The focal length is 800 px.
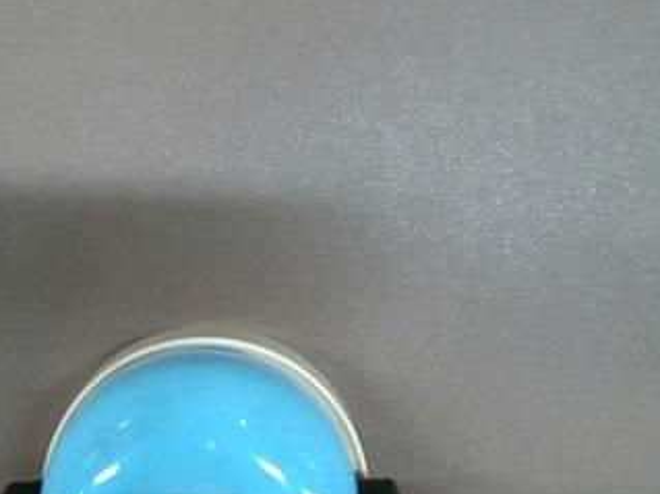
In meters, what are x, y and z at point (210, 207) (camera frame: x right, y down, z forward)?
(-0.024, -0.008, 0.161)

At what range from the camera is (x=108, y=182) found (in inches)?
6.26

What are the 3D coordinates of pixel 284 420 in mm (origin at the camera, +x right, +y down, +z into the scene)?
(-8, 29, 137)

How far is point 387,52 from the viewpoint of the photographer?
16.3 centimetres

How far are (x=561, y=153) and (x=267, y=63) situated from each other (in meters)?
0.063

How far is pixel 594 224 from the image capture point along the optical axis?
169 mm

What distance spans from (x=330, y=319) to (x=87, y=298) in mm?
49

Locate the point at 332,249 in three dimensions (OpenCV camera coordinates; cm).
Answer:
(0.0, 0.0, 16.4)

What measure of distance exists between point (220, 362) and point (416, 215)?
0.167 feet

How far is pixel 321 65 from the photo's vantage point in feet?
0.532

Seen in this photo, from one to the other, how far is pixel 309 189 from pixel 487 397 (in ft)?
0.184

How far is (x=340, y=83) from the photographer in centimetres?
16.3

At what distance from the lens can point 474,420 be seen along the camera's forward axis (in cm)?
16.8

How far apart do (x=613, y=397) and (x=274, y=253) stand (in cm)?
7.6

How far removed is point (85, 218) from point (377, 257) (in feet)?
0.196

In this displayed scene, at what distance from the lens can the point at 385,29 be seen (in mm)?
163

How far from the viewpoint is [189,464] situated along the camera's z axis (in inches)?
5.08

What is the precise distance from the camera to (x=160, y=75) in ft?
0.522
